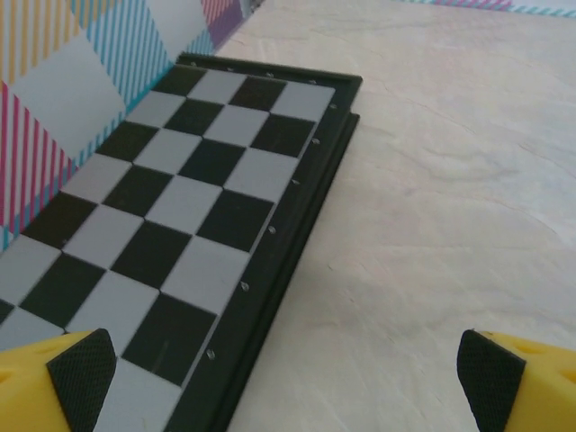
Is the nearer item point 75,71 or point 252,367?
point 252,367

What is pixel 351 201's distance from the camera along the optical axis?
0.274 meters

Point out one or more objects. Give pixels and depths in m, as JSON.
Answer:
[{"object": "black-and-white chessboard", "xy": [172, 207], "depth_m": 0.238}]

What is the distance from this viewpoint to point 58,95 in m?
0.319

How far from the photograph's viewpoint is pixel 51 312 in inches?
8.04

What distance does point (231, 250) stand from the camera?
214 mm

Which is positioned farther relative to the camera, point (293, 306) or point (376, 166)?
point (376, 166)

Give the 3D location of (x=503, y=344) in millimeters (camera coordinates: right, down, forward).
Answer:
(50, 29, 79)

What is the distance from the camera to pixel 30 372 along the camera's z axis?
0.067 meters

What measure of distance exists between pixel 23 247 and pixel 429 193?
0.950 ft

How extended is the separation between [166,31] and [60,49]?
13.8 cm

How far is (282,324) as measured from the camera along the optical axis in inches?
8.92

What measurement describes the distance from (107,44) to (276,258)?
0.295m

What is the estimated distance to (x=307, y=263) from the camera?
0.814 ft

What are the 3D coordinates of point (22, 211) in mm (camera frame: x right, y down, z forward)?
(-238, -5, 319)

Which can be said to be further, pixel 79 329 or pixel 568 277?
pixel 568 277

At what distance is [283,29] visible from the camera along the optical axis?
1.395ft

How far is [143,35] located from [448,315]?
1.311 feet
